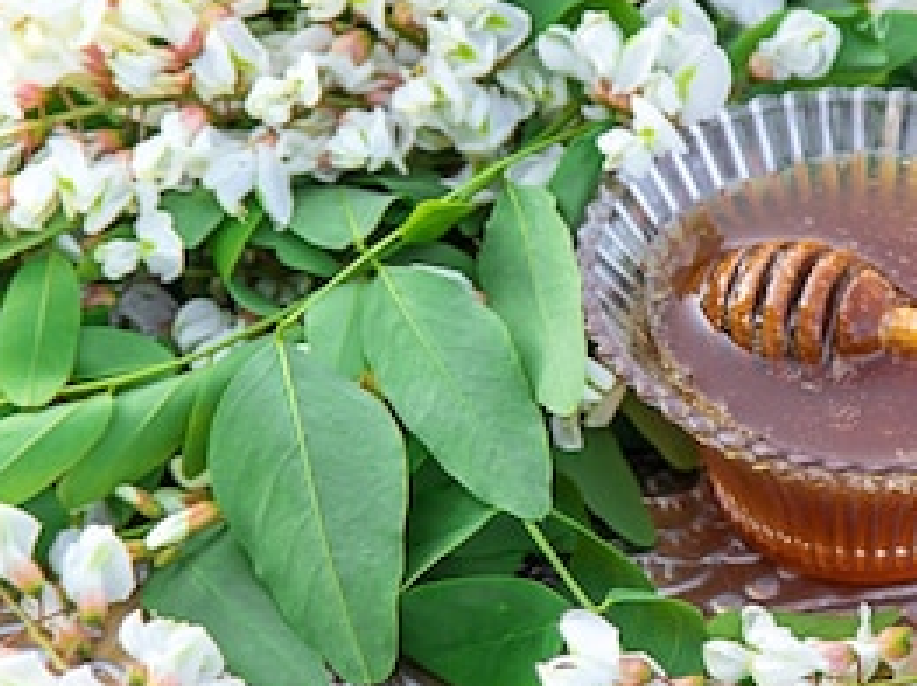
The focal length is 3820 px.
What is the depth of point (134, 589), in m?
0.716
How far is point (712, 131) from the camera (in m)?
0.750
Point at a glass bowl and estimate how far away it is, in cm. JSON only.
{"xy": [873, 414], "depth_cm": 70.7}
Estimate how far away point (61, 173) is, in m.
0.713
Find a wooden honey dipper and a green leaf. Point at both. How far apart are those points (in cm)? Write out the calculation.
Wooden honey dipper: at (887, 316), depth ≈ 70.5 cm
Green leaf: at (316, 502), depth ≈ 69.2 cm
Difference across the image ≈ 11.0 cm
Depth difference = 70.5 - 69.2 = 1.3 cm
Distance = sqrt(difference across the image^2 + depth difference^2) = sqrt(11.0^2 + 1.3^2) = 11.1 cm
